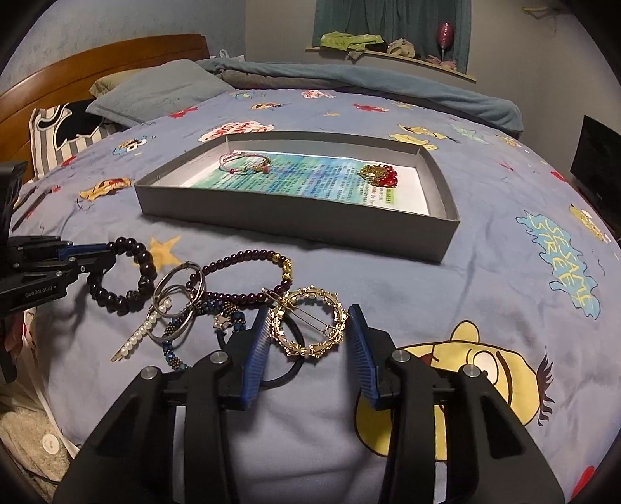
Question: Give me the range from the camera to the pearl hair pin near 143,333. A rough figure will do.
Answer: about 133 mm

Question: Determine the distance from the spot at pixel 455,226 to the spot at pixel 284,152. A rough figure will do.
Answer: about 266 mm

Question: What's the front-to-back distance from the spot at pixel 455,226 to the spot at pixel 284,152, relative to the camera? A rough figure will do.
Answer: about 194 mm

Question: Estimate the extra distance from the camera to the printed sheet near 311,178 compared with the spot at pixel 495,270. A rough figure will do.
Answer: about 115 mm

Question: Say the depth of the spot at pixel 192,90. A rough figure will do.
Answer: about 817 mm

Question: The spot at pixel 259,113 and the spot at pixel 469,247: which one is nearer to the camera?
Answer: the spot at pixel 469,247

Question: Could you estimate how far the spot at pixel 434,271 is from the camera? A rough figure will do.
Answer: about 143 mm

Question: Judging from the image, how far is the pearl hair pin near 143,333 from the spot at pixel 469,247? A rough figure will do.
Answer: about 261 mm

